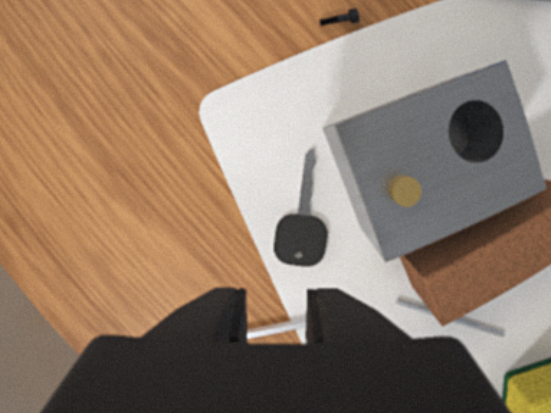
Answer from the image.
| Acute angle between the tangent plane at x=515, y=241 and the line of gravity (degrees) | 89 |
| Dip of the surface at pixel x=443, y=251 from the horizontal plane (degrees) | 90 |
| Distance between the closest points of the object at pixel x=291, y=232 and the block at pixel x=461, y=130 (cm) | 0.7 |
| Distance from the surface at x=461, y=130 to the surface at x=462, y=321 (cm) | 11.0 |
